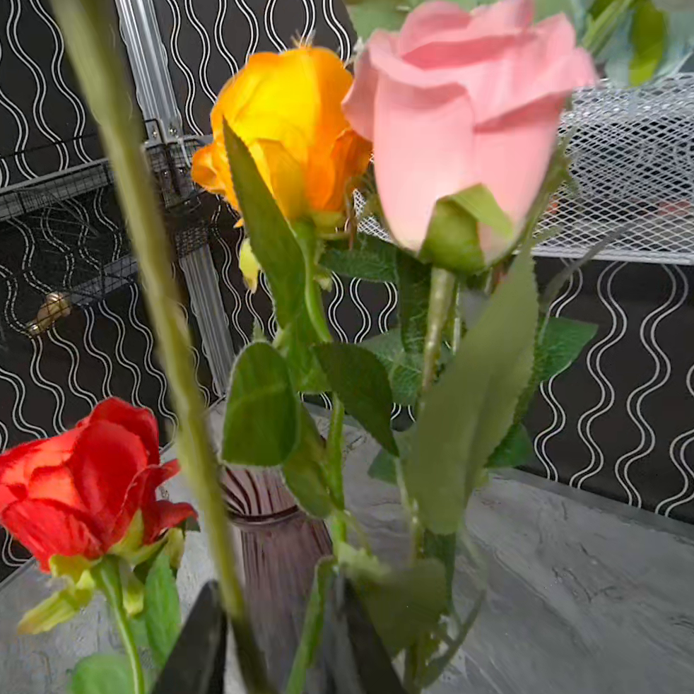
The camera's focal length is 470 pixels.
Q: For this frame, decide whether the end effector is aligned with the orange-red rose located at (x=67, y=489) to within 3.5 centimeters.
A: no
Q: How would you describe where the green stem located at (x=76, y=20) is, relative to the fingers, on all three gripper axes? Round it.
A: 2 centimeters left, 9 centimeters up and 0 centimeters back
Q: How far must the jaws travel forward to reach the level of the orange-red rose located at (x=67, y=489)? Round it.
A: roughly 6 centimeters
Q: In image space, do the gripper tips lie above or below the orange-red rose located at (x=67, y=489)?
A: below
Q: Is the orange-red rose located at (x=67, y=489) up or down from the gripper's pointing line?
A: down
